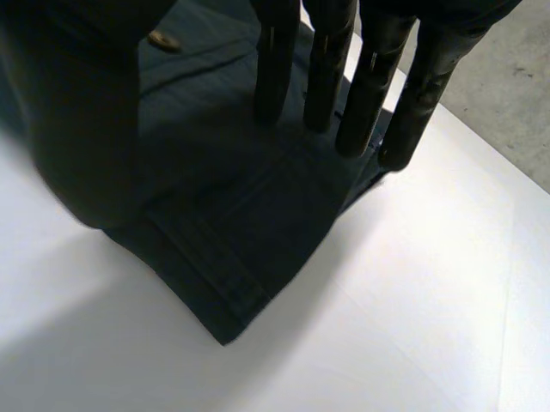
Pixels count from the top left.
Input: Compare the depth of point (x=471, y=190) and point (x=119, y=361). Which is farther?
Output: Point (x=471, y=190).
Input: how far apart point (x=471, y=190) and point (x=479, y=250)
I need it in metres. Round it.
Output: 0.09 m.
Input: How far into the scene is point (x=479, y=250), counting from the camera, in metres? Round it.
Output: 0.34 m.
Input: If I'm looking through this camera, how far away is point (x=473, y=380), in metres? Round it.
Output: 0.26 m.
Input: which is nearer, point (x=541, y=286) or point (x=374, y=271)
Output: Point (x=374, y=271).
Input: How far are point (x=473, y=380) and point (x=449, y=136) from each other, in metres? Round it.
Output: 0.34 m.
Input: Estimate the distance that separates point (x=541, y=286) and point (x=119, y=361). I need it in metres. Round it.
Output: 0.41 m.
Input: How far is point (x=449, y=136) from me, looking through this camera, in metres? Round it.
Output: 0.49 m.
